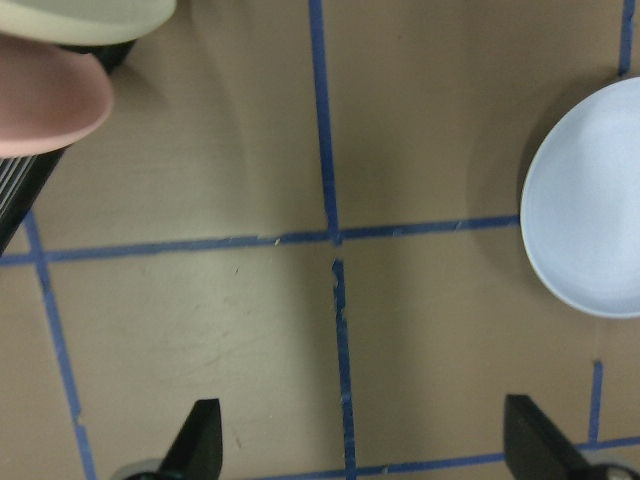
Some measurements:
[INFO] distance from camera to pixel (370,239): 39cm
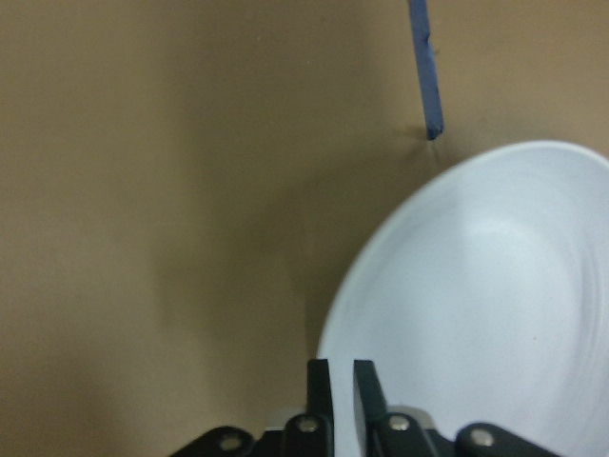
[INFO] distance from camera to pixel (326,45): 19cm
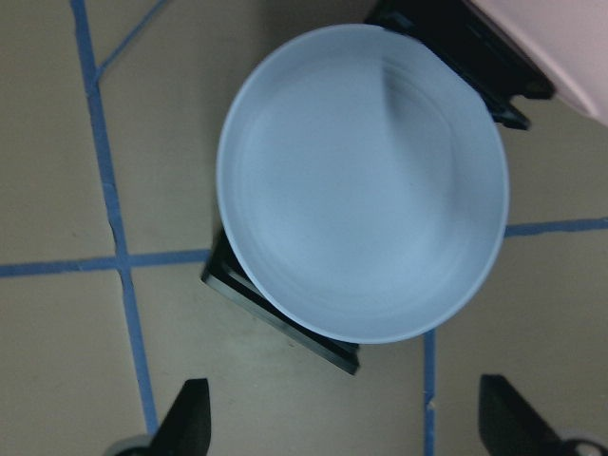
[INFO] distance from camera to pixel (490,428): 14cm
